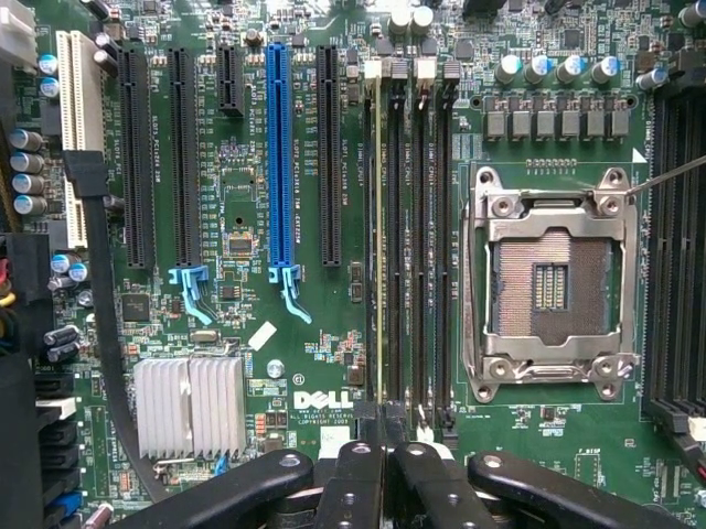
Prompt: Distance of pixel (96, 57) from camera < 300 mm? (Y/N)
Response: Y

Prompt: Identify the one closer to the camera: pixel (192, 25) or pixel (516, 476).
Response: pixel (516, 476)

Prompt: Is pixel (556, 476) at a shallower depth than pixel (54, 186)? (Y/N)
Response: Y

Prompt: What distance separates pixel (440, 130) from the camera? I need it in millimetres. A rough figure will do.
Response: about 183 mm

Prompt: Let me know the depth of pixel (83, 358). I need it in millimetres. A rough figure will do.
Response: about 194 mm

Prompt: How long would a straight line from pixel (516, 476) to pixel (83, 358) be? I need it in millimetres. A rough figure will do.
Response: about 186 mm

